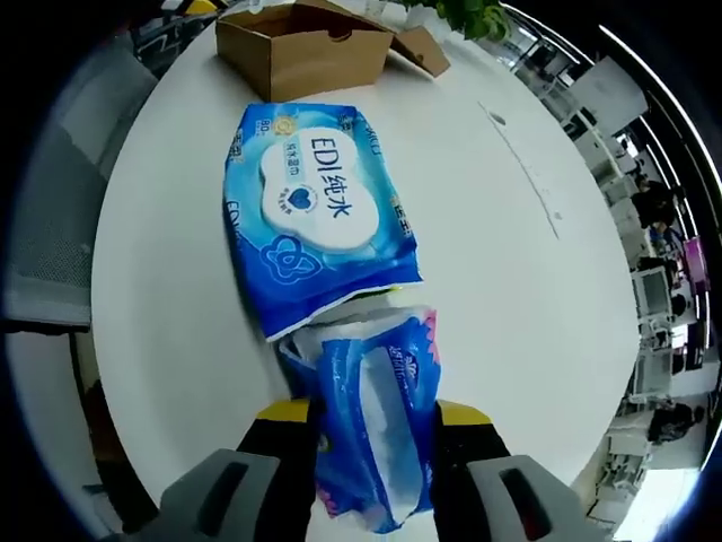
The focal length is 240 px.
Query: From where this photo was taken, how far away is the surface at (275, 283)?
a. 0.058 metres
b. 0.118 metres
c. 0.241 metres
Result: b
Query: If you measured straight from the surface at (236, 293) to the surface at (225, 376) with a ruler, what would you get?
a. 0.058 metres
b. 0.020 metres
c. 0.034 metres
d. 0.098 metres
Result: a
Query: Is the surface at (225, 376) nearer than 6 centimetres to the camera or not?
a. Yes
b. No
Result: b
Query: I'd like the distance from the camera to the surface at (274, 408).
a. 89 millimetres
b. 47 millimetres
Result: a
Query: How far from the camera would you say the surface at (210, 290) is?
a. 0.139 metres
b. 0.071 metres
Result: a
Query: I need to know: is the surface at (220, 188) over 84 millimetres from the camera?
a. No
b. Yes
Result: b
